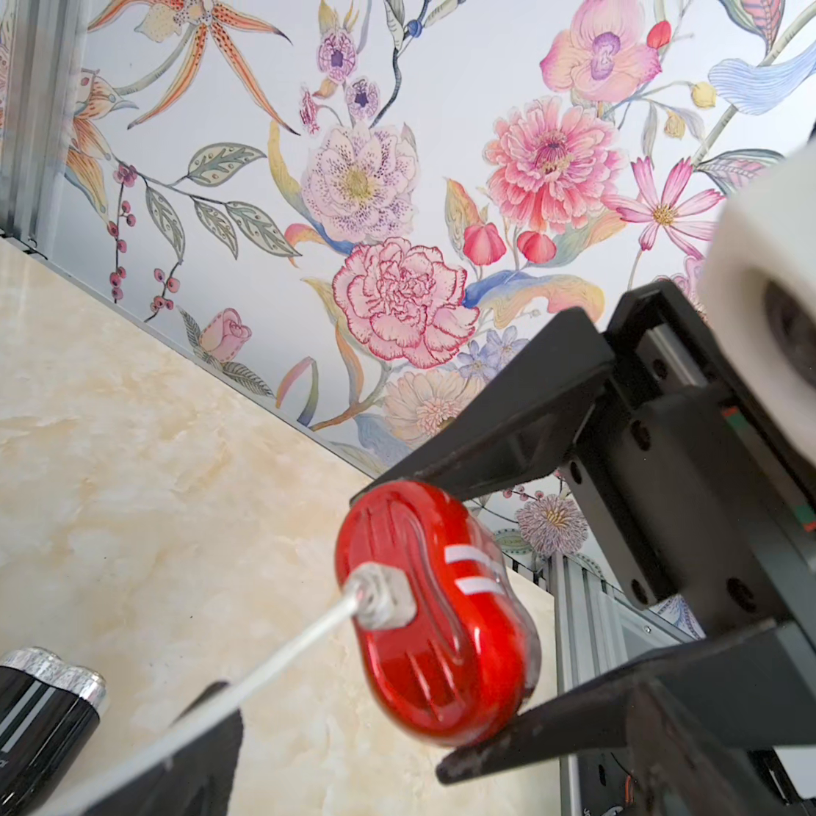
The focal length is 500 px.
1. The red shaver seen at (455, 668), left or right of the fingertips, and how much (cm)?
0.3 cm to the right
